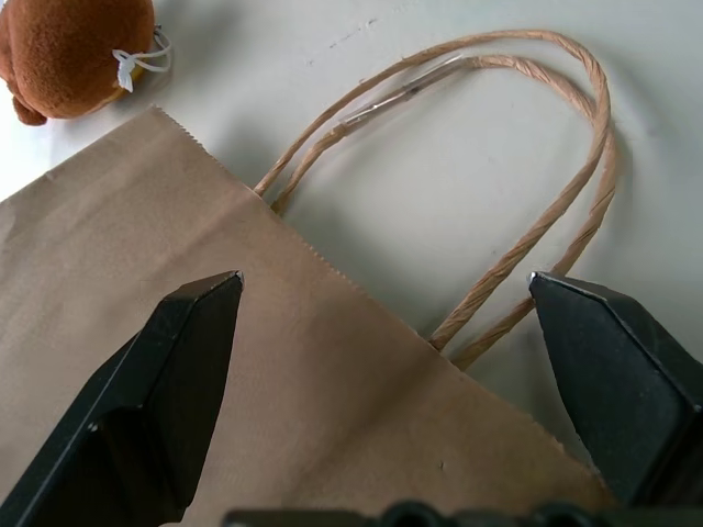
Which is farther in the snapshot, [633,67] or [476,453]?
[633,67]

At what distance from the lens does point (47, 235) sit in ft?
0.518

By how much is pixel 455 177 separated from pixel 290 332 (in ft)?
0.212

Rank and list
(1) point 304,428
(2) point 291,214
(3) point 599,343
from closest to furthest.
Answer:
(3) point 599,343 < (1) point 304,428 < (2) point 291,214

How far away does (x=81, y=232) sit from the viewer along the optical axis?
0.155m

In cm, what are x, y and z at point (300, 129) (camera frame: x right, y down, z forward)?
(-1.7, -5.0, 15.5)

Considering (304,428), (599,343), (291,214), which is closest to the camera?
(599,343)

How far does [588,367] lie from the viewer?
7.8cm

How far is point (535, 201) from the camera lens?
4.49 inches

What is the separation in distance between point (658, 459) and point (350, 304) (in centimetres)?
6.9

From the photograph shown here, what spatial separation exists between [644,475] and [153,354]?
77 mm

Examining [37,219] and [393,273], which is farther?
[37,219]

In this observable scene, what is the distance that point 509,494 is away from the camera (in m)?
0.084

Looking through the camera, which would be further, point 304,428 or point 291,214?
point 291,214

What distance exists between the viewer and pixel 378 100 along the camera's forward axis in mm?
148

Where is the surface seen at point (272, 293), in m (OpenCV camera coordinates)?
(-0.021, 0.006, 0.122)

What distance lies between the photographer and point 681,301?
0.312 ft

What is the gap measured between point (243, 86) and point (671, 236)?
0.158m

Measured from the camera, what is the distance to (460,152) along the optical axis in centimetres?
13.0

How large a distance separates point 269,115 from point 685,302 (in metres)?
0.141

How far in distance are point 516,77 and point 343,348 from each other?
0.095m

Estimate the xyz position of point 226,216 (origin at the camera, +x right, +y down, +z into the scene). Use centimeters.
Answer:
(-3.9, -1.7, 13.9)

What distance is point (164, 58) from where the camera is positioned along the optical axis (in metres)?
0.209
